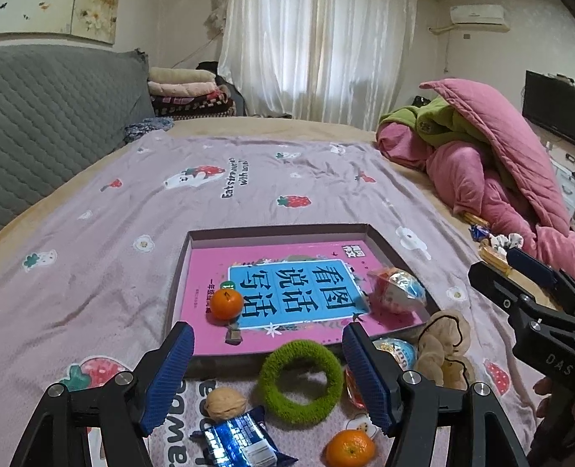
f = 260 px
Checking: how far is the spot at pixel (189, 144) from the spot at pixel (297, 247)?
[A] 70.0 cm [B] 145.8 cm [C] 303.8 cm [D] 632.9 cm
[A] 70.0 cm
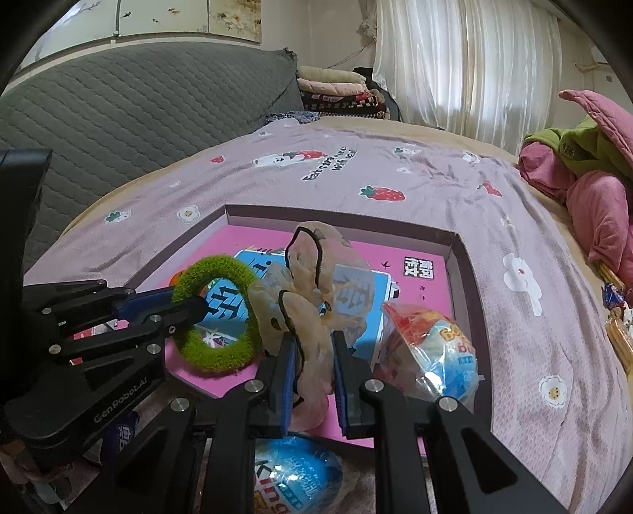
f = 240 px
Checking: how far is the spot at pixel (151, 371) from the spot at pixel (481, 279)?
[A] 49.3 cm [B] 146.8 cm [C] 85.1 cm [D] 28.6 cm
[D] 28.6 cm
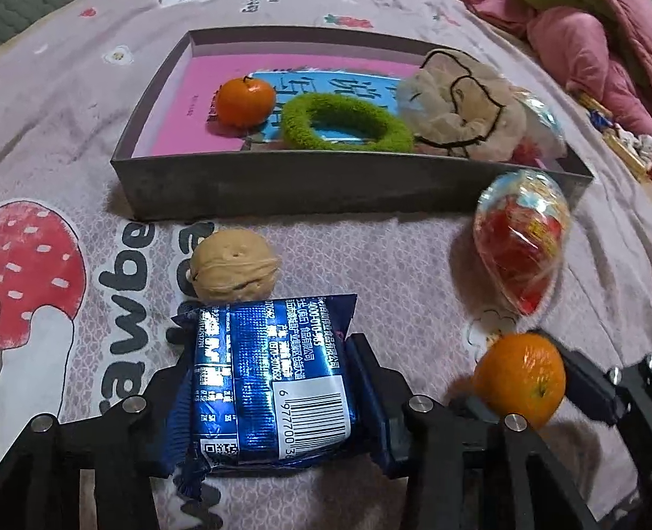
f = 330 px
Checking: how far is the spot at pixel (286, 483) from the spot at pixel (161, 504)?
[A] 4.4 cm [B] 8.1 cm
[A] 4.4 cm
